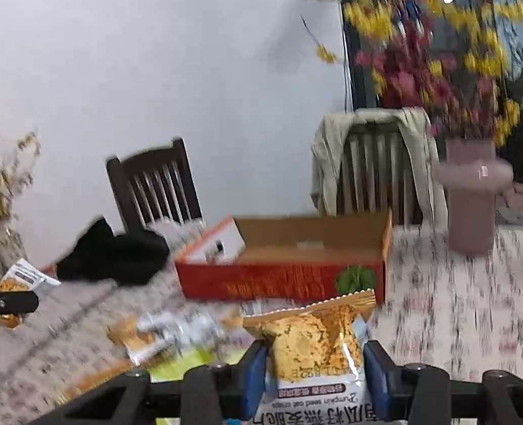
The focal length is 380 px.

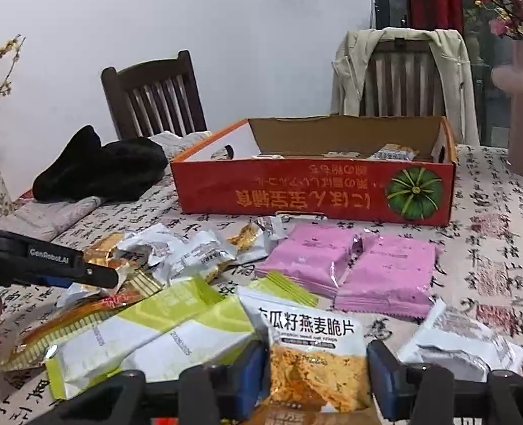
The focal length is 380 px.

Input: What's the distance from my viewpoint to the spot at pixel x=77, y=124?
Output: 92.6 centimeters.
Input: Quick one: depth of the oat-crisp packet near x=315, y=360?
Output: 11.5 centimeters.
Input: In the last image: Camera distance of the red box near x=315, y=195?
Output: 39.2 centimeters.
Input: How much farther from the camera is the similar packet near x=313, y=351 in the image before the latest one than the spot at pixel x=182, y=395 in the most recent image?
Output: 4.2 centimeters.
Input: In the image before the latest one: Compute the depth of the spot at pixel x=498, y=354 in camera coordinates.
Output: 32.9 centimeters.
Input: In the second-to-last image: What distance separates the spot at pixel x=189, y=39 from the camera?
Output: 158.4 centimeters.
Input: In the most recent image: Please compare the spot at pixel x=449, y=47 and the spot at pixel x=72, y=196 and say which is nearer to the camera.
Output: The spot at pixel x=72, y=196.
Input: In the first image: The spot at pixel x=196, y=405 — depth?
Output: 7.2 centimeters.
